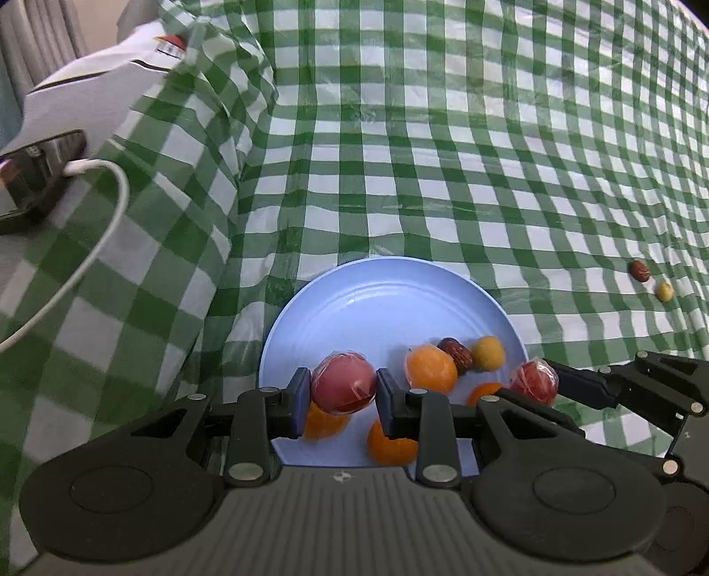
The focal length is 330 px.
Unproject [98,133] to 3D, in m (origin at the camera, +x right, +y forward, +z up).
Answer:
(-0.177, 0.166, 0.115)

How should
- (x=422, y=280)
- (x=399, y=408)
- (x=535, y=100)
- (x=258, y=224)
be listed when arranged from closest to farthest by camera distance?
(x=399, y=408) → (x=422, y=280) → (x=258, y=224) → (x=535, y=100)

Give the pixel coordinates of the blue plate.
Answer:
(381, 301)

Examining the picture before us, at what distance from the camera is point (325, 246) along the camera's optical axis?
296 mm

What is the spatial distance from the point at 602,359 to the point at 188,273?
367mm

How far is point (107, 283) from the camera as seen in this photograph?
15.2 centimetres

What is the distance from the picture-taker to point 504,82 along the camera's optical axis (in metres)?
0.382

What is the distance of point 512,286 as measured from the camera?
28.7 cm

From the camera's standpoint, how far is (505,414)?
8.5 centimetres

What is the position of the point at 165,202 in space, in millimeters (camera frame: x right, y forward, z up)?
(-116, 185, 59)

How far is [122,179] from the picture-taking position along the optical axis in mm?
129

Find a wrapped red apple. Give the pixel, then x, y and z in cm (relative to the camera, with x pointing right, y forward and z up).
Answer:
(344,382), at (0.0, 13.5, -3.7)

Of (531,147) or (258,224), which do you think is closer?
(258,224)

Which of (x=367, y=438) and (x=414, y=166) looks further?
(x=414, y=166)

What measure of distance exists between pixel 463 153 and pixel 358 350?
12.01 inches

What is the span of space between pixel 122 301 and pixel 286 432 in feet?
0.432

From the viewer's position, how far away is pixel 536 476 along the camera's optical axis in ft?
0.168

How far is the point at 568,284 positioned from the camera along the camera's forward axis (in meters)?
0.290

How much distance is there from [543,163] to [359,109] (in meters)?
0.276
